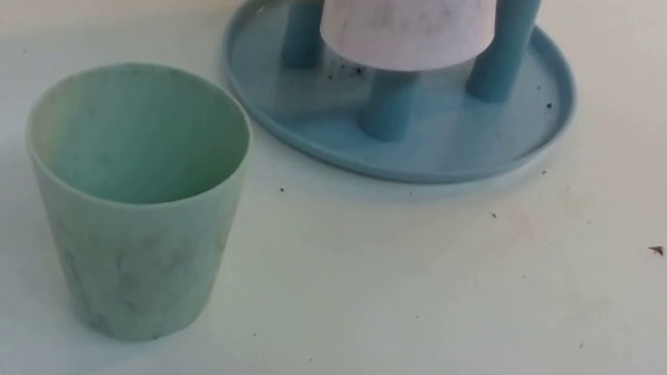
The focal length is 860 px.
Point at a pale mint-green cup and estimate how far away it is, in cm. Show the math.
Pixel: (138, 146)
Endpoints: (118, 65), (191, 321)
Span in the image = sqrt((191 - 118)**2 + (321 - 65)**2) = 266 px
True span ~ 10.0 cm
Distance from the camera = focal length * true span / span in the image = 860 * 10.0 / 266 = 32.3 cm
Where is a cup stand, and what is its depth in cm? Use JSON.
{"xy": [476, 119], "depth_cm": 44.2}
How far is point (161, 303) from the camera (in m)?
0.319
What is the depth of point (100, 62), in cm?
45.7
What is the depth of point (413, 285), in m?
0.368
